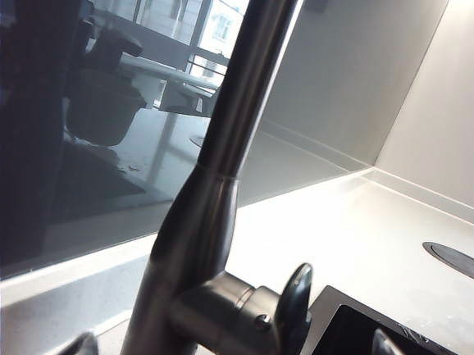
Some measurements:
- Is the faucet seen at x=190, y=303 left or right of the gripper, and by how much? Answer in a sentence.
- Centering the tool tip on the faucet seen at x=190, y=303 calls for a sideways translation of 3.1 cm left.
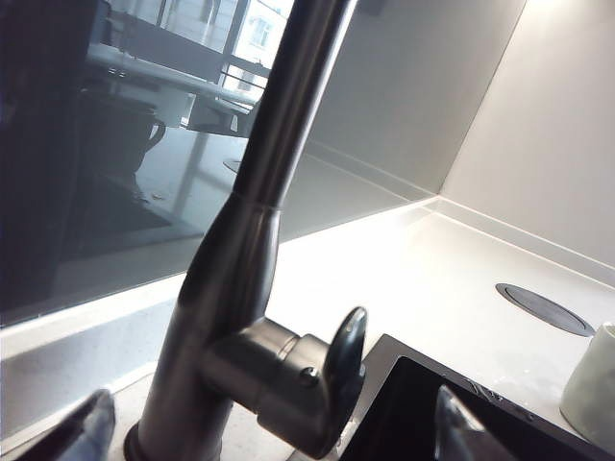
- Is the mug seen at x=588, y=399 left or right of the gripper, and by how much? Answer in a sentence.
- Centering the tool tip on the mug seen at x=588, y=399 calls for a sideways translation of 25.7 cm right.
